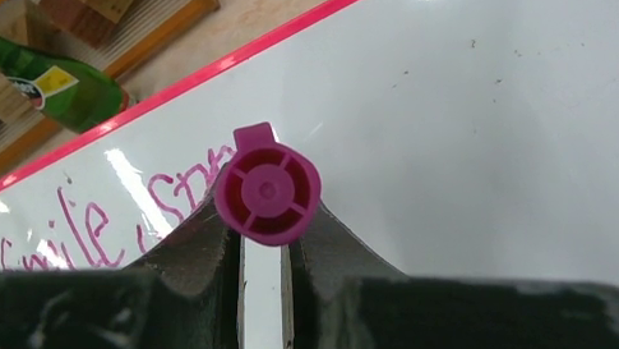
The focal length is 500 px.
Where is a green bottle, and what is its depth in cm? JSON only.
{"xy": [73, 93], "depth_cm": 48.3}
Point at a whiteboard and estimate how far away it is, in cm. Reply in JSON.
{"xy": [484, 101], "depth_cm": 18.9}
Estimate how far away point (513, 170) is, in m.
0.189
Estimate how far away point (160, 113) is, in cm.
22.7
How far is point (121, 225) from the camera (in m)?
0.244
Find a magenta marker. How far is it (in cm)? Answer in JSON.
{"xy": [269, 187], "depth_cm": 8.3}
